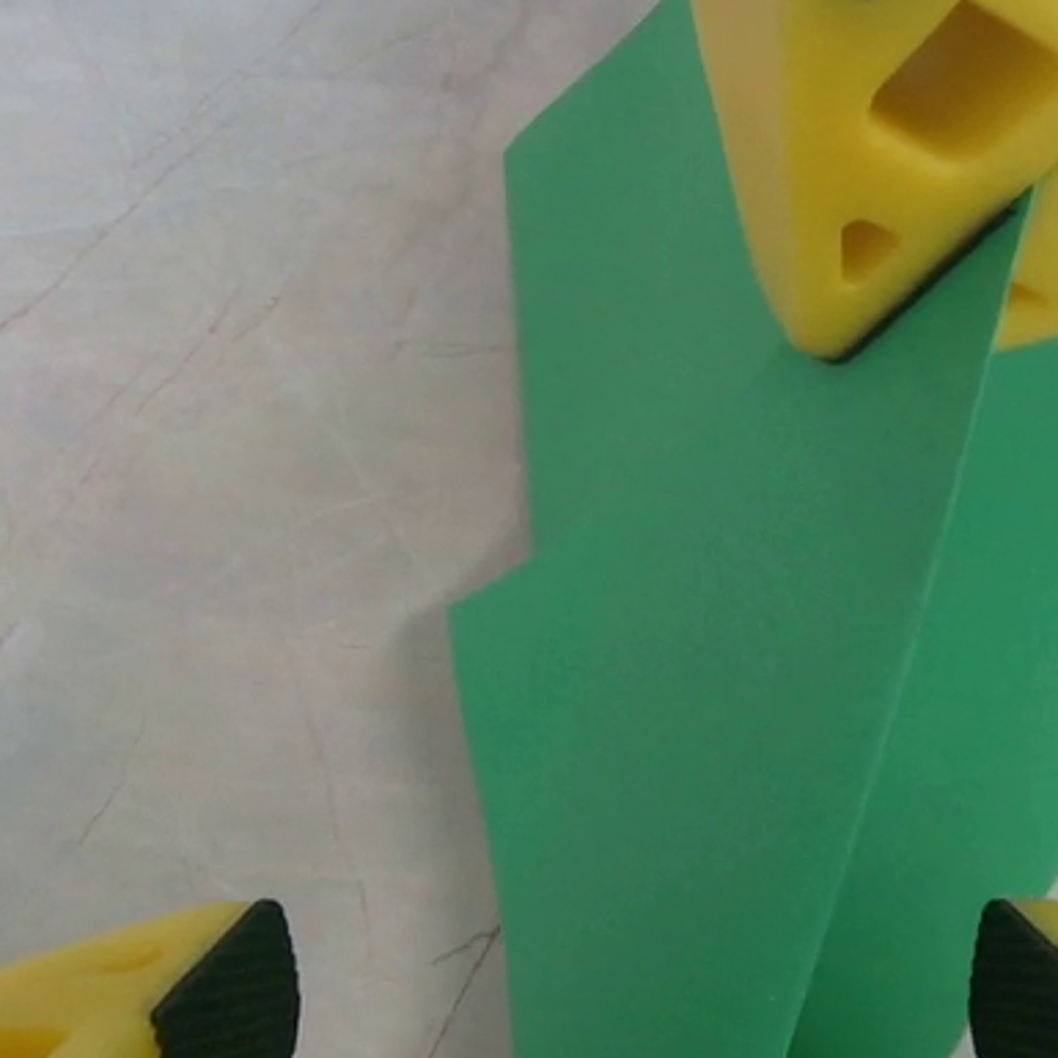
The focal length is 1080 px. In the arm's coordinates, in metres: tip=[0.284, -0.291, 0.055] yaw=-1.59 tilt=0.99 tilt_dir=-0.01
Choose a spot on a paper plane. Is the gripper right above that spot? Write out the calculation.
Paper plane: pixel (721, 715)
Where the gripper would land: (633, 989)
Offset right in the image ≈ 0.009 m
Offset up in the image ≈ 0.022 m
Image right, in the arm's axes = (cos(yaw), sin(yaw)) = (cos(-1.59), sin(-1.59)) = (-0.019, -1.000)
Image up, in the arm's axes = (-sin(yaw), cos(yaw)) = (1.000, -0.019)
Move = offset right × image right + offset up × image up = 0.009 × (-0.019, -1.000) + 0.022 × (1.000, -0.019) = (0.022, -0.009) m
Goal = tip + move = (0.284, -0.291) + (0.022, -0.009) = (0.306, -0.300) m
Distance to move = √(0.022² + (-0.009)²) = 0.024 m
Lined up (within 0.02 m)? 0.024 ≥ 0.02, so no
